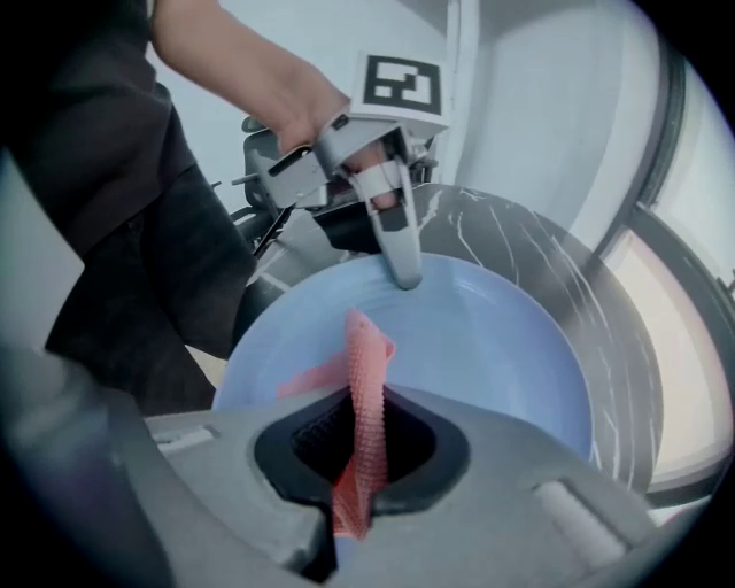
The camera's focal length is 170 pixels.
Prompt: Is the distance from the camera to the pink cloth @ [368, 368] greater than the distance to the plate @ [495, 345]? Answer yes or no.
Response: No

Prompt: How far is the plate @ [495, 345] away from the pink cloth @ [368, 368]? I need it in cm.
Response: 11.4 centimetres

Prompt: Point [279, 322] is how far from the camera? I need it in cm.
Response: 11.8 centimetres

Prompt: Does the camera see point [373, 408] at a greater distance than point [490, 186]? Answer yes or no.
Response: No

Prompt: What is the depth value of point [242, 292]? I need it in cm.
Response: 17.6 centimetres

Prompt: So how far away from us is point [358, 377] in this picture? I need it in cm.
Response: 8.6 centimetres

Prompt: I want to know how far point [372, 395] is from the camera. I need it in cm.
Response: 8.2 centimetres

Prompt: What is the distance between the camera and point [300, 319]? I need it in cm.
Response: 13.0 centimetres

